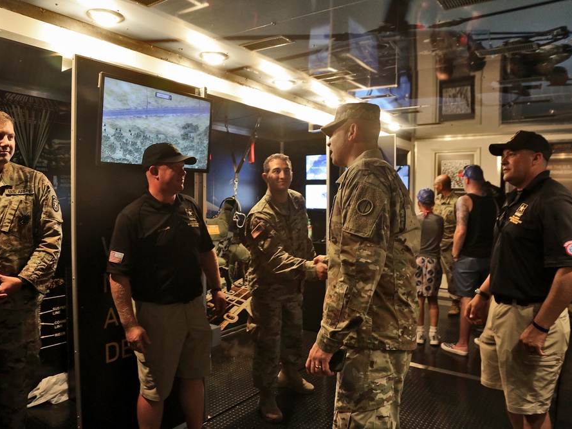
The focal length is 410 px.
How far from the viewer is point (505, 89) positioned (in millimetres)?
4471

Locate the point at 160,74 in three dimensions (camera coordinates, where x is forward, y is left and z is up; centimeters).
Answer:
(322, 100, 111)

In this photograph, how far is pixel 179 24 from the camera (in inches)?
110

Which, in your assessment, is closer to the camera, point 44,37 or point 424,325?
point 44,37

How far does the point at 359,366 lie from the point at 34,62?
270cm

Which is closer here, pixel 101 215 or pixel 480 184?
pixel 101 215

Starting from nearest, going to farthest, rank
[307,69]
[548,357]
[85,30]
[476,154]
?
[548,357] < [85,30] < [307,69] < [476,154]

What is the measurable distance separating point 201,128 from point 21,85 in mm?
1299

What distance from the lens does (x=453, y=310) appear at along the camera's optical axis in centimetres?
582

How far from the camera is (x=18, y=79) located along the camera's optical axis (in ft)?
9.09

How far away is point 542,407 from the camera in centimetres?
215

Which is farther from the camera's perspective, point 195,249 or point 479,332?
point 479,332

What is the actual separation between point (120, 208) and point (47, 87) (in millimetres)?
1288

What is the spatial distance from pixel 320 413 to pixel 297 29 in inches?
112

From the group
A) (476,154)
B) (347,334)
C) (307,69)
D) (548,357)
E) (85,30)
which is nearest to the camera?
(347,334)

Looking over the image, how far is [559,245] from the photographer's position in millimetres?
2041

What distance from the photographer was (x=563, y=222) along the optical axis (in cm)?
206

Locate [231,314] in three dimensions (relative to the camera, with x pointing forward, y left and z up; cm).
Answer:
(485, 66, -119)

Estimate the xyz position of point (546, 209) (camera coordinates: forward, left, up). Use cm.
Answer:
(213, -135, 2)

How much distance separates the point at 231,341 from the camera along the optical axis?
4.62m

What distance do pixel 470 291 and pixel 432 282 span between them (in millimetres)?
442

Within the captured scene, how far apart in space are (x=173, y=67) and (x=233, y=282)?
8.09 ft

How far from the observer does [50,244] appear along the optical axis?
2290mm
